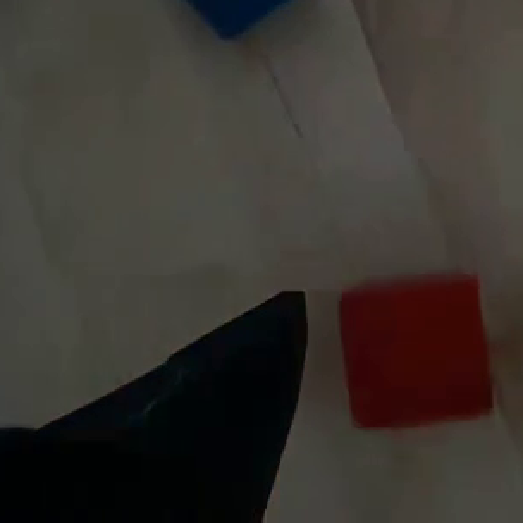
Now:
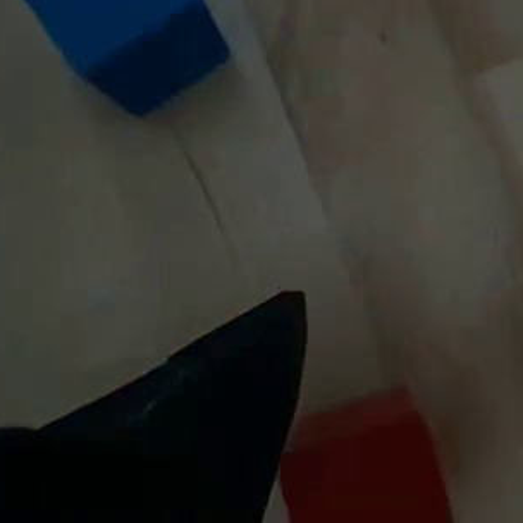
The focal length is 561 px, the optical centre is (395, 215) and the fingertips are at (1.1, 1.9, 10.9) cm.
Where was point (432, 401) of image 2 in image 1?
[495, 304]
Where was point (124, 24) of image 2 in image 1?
out of view
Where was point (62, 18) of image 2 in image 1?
out of view
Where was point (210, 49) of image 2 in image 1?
out of view
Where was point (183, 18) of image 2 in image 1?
out of view
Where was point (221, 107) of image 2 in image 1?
[304, 32]
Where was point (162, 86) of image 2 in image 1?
[251, 10]
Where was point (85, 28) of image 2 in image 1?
out of view
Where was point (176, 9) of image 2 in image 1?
out of view
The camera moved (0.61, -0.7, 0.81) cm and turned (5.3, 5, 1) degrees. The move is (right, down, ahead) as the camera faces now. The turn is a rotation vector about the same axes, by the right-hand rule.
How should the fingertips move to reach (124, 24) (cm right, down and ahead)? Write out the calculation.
In image 1: out of view, so can't triangulate
Estimated depth: about 11.5 cm
Right of the camera = (x - centre x) * depth / focal length = (124 - 395) * 11.5 / 561 = -5.6 cm
Down from the camera = (y - centre y) * depth / focal length = (24 - 215) * 11.5 / 561 = -3.9 cm
Offset = (right, down, depth) - fingertips = (-5.6, -3.9, 11.5) - (1.1, 1.9, 10.9) = (-6.7, -5.8, 0.6) cm
Is that point where the fingertips would close? no
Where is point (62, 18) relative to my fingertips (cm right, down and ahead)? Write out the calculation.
In image 1: out of view, so can't triangulate
Estimated depth: about 11.4 cm
Right of the camera = (x - centre x) * depth / focal length = (62 - 395) * 11.4 / 561 = -6.8 cm
Down from the camera = (y - centre y) * depth / focal length = (18 - 215) * 11.4 / 561 = -4.0 cm
Offset = (right, down, depth) - fingertips = (-6.8, -4.0, 11.4) - (1.1, 1.9, 10.9) = (-7.9, -5.9, 0.5) cm
Is that point where the fingertips would close? no
